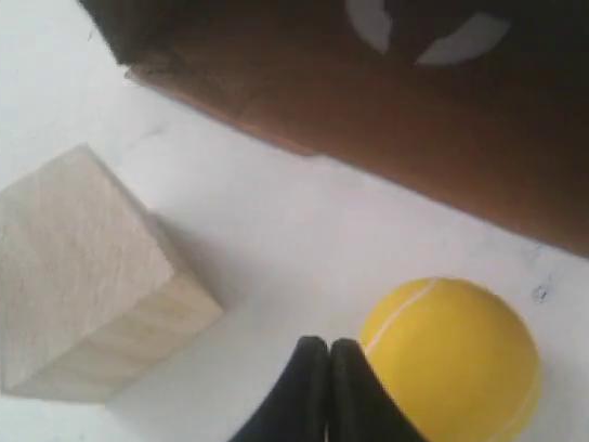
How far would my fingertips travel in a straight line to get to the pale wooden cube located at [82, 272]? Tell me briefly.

8.6 cm.

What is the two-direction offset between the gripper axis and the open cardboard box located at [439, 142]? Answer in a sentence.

The gripper should go 5.1 cm to the right and 2.8 cm up.

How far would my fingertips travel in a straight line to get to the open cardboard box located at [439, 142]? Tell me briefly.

14.8 cm.

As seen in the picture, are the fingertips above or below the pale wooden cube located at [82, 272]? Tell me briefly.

In the picture, the fingertips are below the pale wooden cube located at [82, 272].

